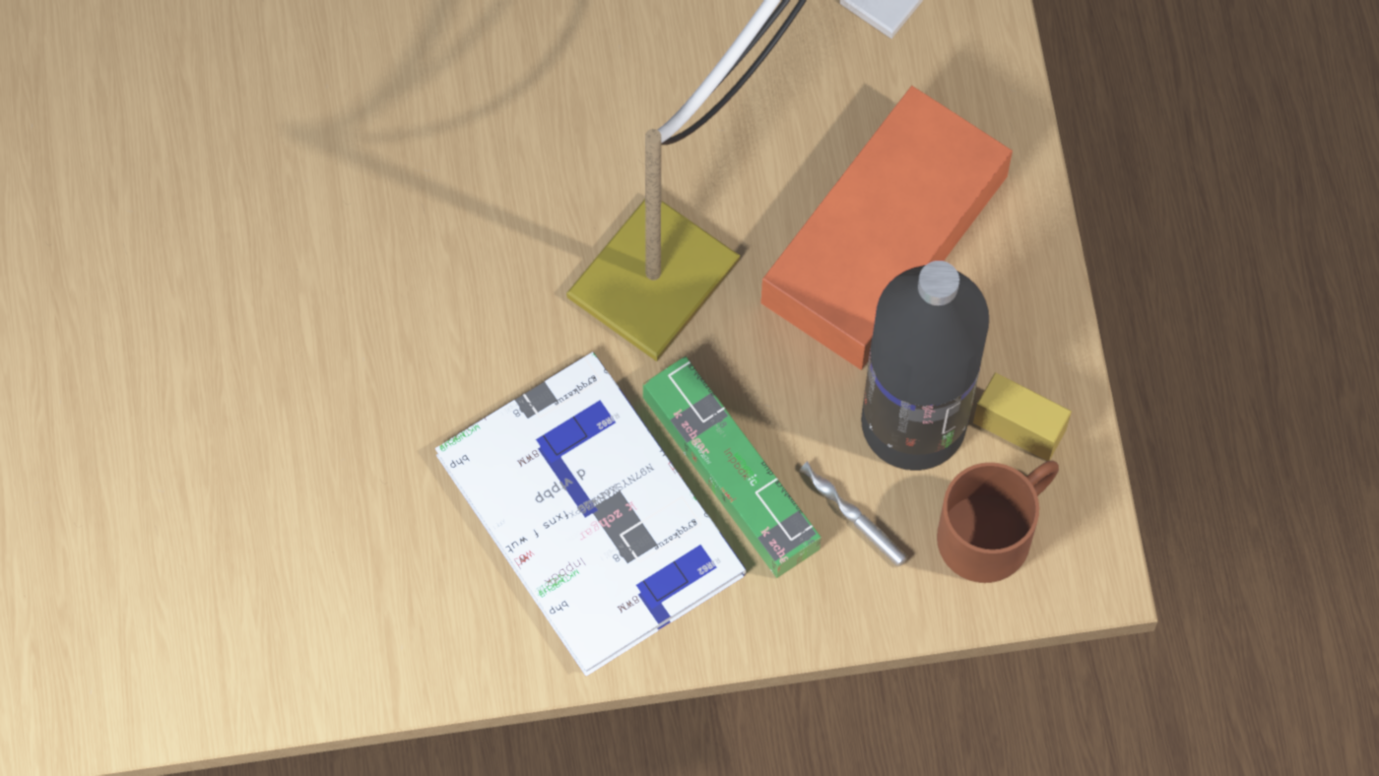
[request] Give the depth of pixel (467,712) relative to the camera. (in metres) Tell me briefly.
[reply] It's about 3.20 meters away.
[request] Checking: how far is the book at (590,513) from my camera right now? (in metres) Tell me briefly.
[reply] The book at (590,513) sits about 3.24 meters away.
[request] What depth would a depth sensor at the camera report for the mug at (991,519)? (in metres) Tell me briefly.
[reply] The camera is 3.26 meters from the mug at (991,519).
[request] I'm wondering how far the mug at (991,519) is from pixel (912,140). (in metres) Tell me briefly.
[reply] Just about 0.33 meters.
[request] Estimate the distance that separates the box at (885,222) and the book at (590,513). (in metres) Tell me briefly.
[reply] Just about 0.34 meters.
[request] In three-dimensional space, how far apart are pixel (1119,480) and pixel (606,304)? (in metres) Tell me briefly.
[reply] Around 0.45 meters, point to point.
